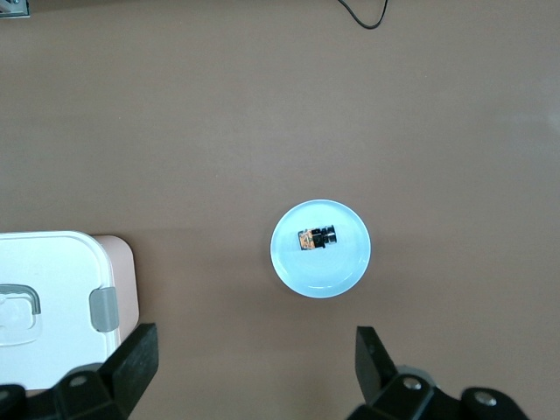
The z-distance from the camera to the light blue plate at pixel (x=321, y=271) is 64.2 cm.
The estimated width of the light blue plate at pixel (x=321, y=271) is 18.4 cm.
